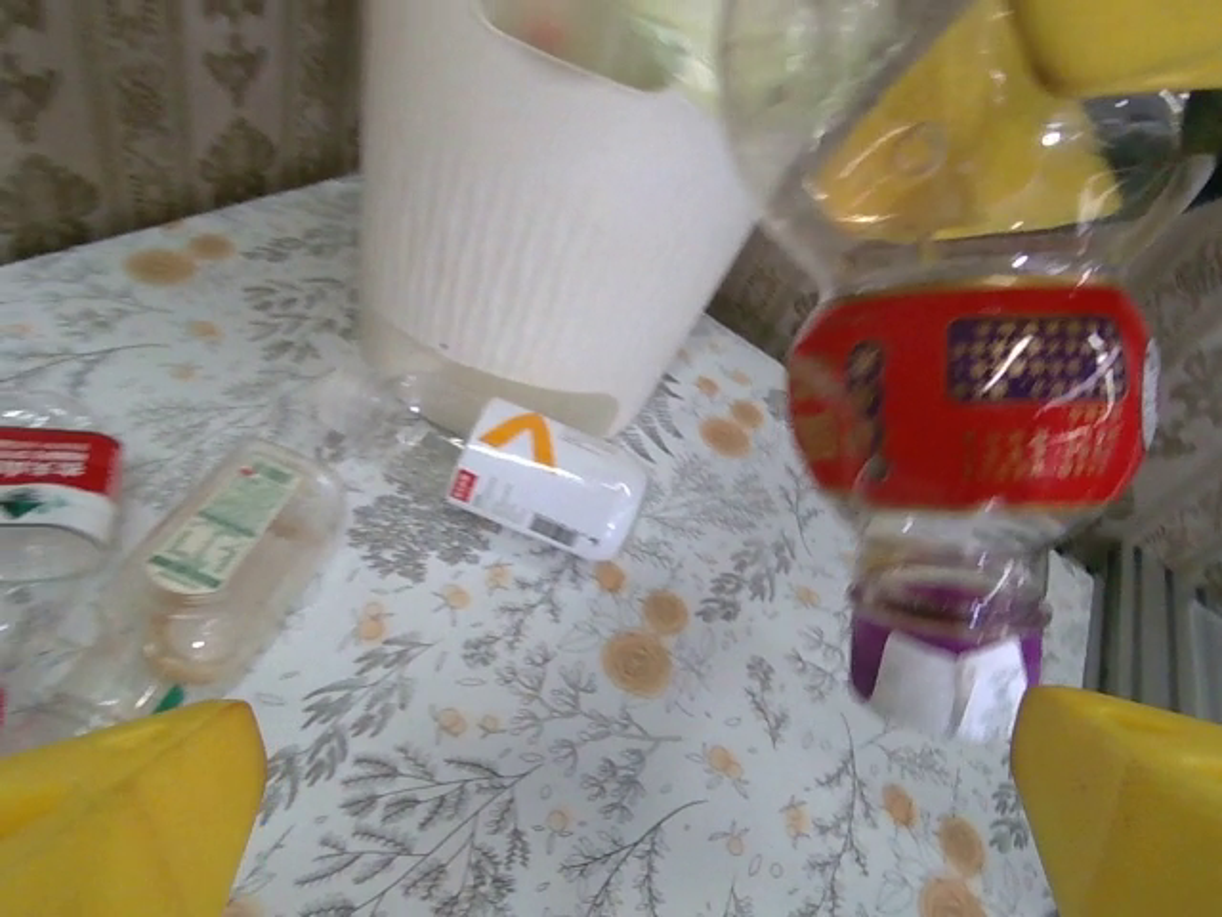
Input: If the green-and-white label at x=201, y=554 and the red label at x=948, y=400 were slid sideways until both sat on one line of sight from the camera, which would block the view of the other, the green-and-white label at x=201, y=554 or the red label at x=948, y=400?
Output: The red label
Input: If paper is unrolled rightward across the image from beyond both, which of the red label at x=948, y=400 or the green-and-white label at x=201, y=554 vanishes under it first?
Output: The green-and-white label
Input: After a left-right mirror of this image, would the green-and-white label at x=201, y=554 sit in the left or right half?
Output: Right
